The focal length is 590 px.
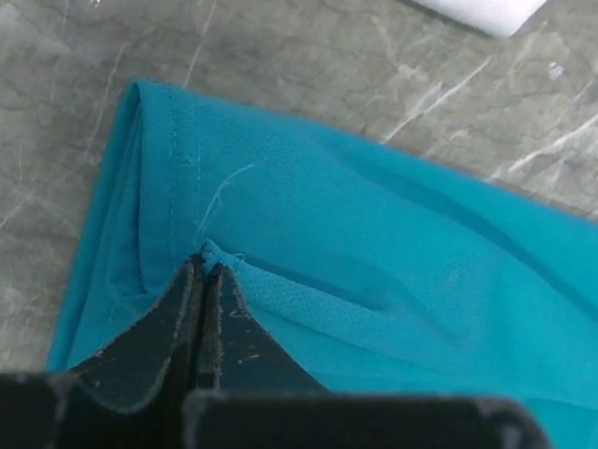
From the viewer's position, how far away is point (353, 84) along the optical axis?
0.692 ft

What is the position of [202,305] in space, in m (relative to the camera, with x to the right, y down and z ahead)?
(-0.019, 0.016, 0.116)

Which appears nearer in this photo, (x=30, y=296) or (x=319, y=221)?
(x=30, y=296)

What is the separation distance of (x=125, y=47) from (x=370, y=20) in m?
0.085

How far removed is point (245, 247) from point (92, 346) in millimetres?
62

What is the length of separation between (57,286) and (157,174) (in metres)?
0.054

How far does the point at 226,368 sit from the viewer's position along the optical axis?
8.2cm

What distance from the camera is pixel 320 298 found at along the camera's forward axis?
209 millimetres

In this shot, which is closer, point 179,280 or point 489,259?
point 179,280

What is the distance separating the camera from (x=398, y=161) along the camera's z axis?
0.738ft

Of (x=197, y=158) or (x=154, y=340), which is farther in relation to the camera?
(x=197, y=158)

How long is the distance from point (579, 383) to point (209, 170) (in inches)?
8.17

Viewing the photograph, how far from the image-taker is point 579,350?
0.282m

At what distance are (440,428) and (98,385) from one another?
0.171ft

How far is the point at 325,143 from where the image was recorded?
0.209 meters

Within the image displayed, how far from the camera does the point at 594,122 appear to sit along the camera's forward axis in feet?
0.866

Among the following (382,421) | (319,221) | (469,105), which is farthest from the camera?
(469,105)

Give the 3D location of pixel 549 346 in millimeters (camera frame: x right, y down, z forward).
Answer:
(109, 53, 273)

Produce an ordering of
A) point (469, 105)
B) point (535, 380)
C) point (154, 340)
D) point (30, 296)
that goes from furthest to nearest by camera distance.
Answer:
point (535, 380) > point (469, 105) > point (30, 296) > point (154, 340)

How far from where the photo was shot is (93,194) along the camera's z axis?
18.5 cm

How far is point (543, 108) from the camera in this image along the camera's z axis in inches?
9.84

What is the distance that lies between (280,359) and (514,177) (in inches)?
7.75

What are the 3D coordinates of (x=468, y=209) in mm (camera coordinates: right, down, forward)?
(67, -6, 243)
